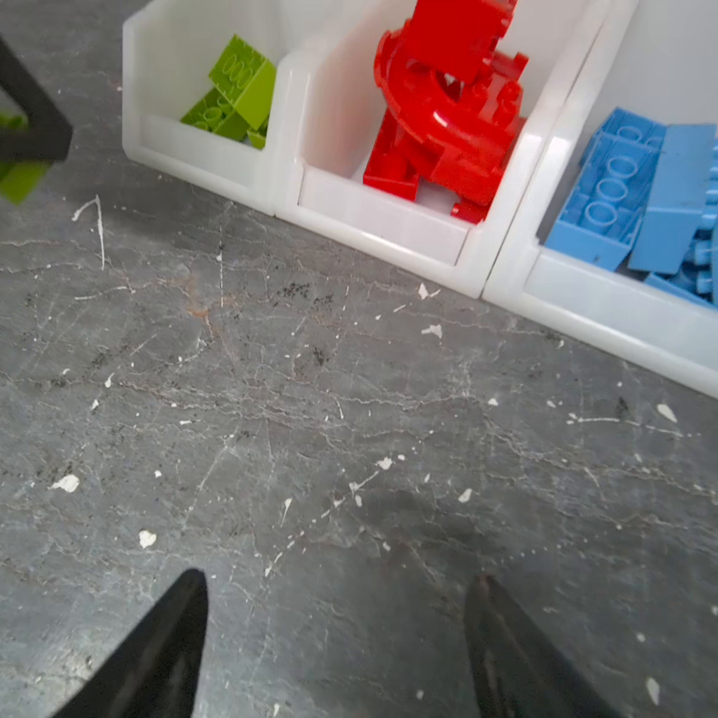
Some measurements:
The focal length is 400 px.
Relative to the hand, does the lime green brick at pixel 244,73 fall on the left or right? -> left
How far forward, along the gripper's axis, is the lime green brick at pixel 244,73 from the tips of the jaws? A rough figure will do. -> Looks like 0.24 metres.
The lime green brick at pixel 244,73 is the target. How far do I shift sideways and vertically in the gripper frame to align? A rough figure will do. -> It's 0.06 metres left and 0.12 metres up in the gripper's frame.
